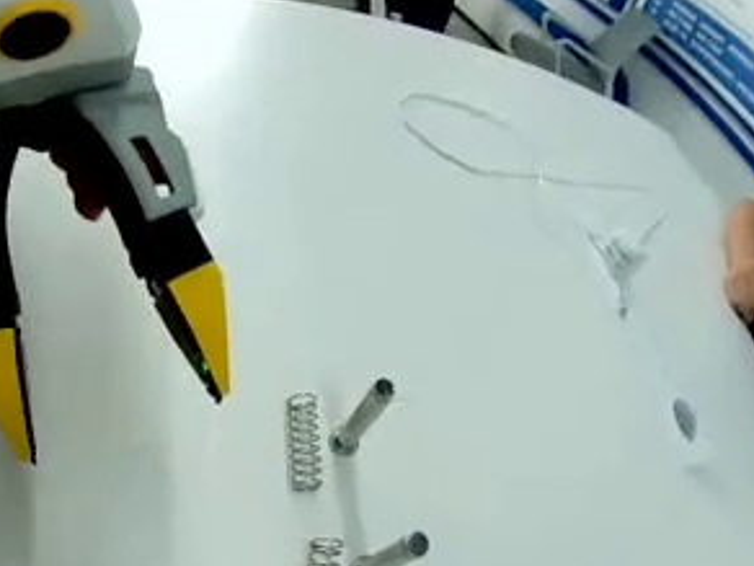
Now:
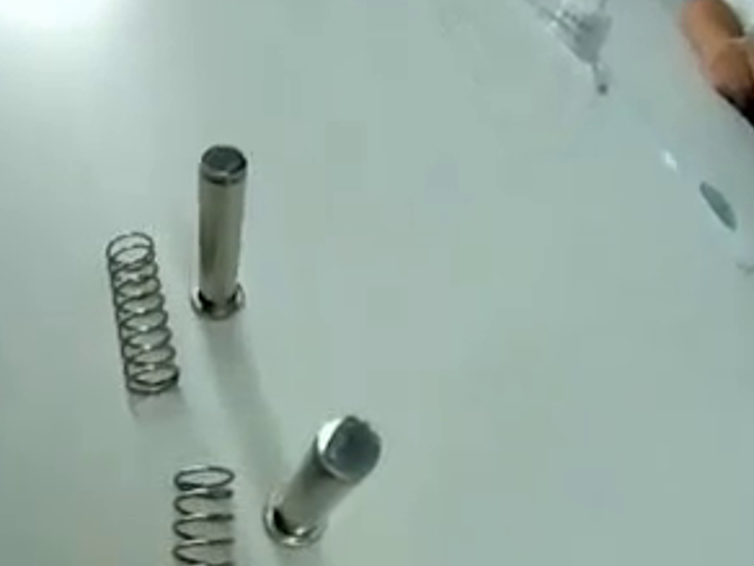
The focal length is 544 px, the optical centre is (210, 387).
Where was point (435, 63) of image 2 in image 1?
[506, 283]
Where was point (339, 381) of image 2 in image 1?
[402, 505]
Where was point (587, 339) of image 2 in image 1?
[548, 507]
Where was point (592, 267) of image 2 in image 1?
[566, 460]
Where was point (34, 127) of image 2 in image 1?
[237, 279]
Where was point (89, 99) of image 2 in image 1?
[275, 266]
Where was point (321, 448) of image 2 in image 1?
[408, 543]
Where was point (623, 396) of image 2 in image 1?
[561, 545]
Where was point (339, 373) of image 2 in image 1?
[403, 501]
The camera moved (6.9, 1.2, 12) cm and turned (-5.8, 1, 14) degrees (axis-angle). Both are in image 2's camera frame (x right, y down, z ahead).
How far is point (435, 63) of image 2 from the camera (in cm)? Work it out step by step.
Same point in image 1: (506, 283)
Lens distortion: too large to triangulate
Depth ≈ 25.0 cm
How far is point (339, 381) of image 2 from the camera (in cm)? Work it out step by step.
Same point in image 1: (402, 505)
Lens distortion: too large to triangulate
Depth ≈ 16.1 cm
